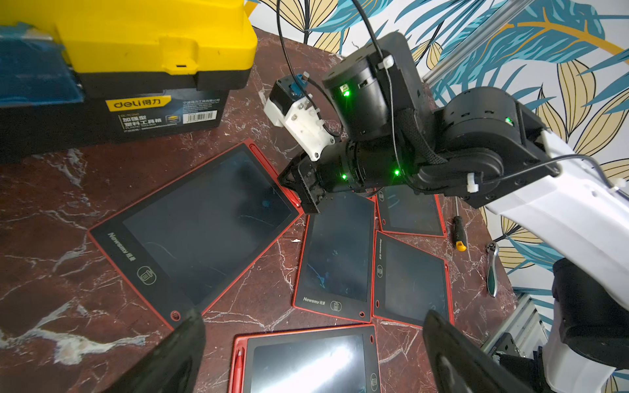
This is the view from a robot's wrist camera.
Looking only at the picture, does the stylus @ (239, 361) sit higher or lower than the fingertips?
In the picture, the stylus @ (239, 361) appears lower than the fingertips.

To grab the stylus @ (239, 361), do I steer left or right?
The answer is left.

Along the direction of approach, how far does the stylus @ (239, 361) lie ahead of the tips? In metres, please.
That'd be 0.08 m.

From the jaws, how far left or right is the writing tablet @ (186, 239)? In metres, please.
Roughly 0.15 m left.

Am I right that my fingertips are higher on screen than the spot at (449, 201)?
No.

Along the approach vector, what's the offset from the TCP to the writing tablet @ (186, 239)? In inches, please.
About 6 in.

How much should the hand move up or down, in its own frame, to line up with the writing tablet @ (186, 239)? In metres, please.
It's 0.08 m down.

